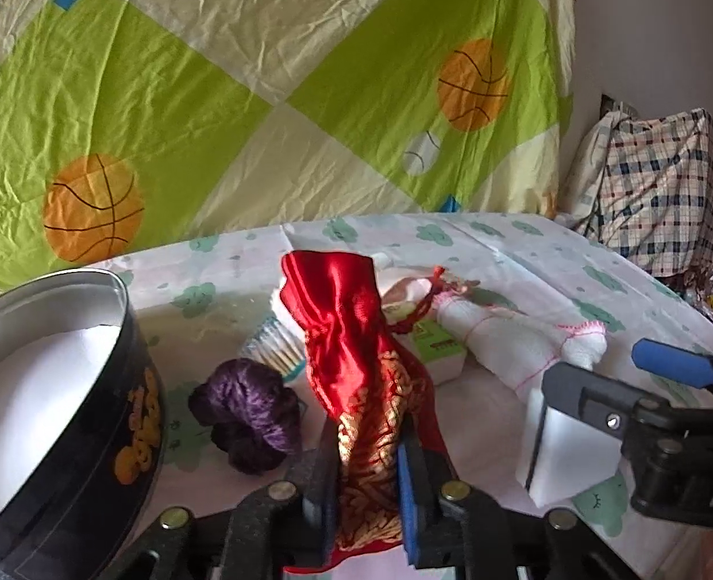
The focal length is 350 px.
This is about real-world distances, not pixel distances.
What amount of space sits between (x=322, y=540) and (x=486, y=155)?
588mm

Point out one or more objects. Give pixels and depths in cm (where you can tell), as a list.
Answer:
- round metal tin (28,402)
- purple yarn ball (249,411): 14.0 cm

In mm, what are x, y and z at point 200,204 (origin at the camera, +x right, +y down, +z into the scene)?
(-203, -116, 420)

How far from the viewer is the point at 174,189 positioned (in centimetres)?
38.8

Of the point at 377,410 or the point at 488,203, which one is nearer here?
the point at 377,410

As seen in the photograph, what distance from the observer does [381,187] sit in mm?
505

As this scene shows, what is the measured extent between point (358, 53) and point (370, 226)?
243mm

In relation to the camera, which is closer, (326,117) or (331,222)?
(326,117)

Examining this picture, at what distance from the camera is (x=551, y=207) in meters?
0.58

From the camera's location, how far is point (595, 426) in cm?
9.1

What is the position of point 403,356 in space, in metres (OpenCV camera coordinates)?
(0.016, 0.023, 0.118)

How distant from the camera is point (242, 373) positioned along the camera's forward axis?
0.14m

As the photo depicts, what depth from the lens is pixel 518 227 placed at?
1.717 feet

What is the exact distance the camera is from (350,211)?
0.51 metres

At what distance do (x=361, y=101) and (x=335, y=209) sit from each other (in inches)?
6.38

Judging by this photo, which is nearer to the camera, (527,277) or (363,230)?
(527,277)

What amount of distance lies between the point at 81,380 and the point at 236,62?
361 mm

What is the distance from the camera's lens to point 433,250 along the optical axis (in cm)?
41.2
